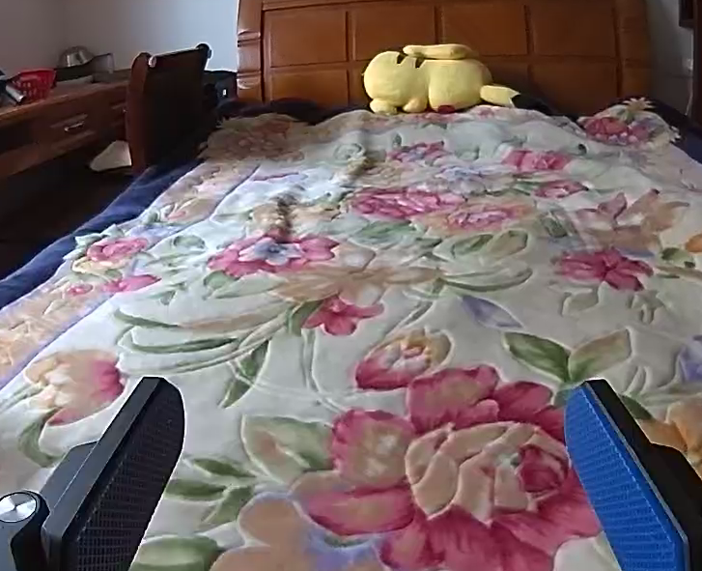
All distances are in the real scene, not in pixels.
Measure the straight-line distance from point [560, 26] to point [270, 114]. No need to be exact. 89cm
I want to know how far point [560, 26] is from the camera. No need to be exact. 160cm
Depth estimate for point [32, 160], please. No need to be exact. 138cm
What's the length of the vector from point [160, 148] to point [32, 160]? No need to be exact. 37cm
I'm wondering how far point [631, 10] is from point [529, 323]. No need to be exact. 147cm
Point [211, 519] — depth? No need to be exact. 37cm
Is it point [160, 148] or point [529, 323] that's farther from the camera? Point [160, 148]
